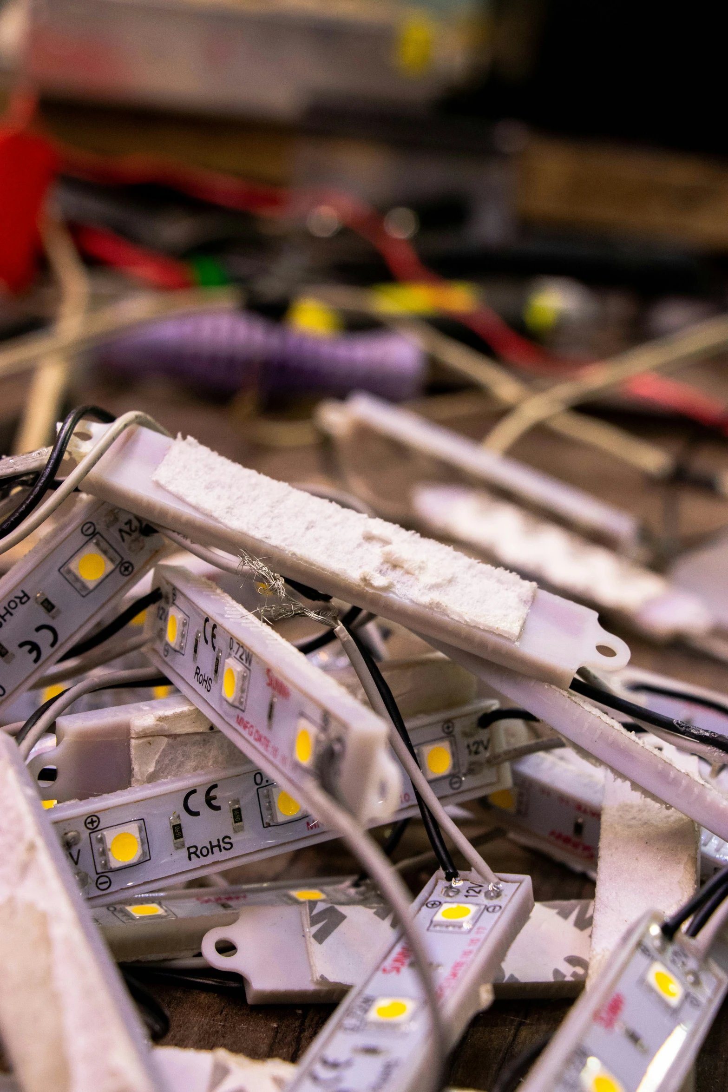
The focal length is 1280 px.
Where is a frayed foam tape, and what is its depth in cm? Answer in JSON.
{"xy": [346, 542], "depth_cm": 15.5}
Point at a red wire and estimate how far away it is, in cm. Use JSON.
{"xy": [133, 258], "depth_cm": 39.1}
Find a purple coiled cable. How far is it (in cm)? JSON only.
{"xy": [266, 357], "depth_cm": 31.9}
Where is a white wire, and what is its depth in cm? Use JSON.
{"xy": [413, 765], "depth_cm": 15.0}
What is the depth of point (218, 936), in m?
0.153
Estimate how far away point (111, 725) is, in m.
0.159
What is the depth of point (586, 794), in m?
0.170
